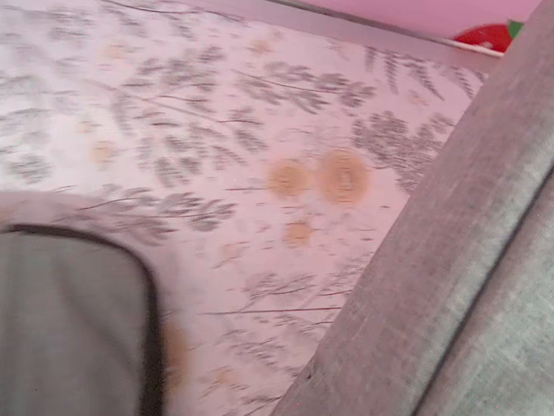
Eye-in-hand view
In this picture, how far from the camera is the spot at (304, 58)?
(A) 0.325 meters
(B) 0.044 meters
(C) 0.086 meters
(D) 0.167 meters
A
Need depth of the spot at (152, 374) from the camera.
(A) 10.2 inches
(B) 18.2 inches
A
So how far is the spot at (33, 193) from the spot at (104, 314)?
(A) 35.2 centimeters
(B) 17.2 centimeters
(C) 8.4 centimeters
C
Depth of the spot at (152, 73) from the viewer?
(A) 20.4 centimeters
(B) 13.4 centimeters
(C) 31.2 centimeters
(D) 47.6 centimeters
C
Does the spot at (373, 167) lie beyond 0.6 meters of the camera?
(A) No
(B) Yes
A
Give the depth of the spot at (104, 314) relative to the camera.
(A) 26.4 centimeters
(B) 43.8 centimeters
A
